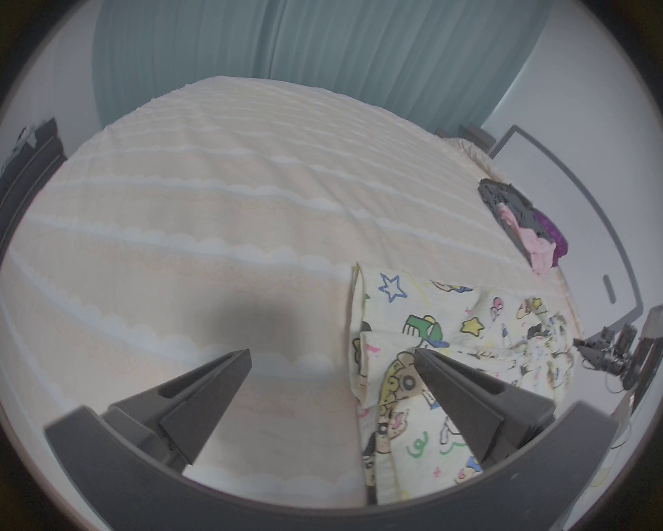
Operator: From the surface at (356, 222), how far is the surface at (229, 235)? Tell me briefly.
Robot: Approximately 12.4 centimetres.
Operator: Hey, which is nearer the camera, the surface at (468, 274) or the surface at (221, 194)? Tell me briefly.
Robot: The surface at (221, 194) is nearer the lens.
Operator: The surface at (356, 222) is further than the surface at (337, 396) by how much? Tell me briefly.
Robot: I'd say 8.8 centimetres.
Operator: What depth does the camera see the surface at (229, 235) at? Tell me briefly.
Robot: 13.6 centimetres.
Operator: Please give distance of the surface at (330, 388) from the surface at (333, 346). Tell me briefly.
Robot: Around 2.7 centimetres.
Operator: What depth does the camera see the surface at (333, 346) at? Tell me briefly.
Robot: 11.6 centimetres.
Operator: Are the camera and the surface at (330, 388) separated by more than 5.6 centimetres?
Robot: Yes
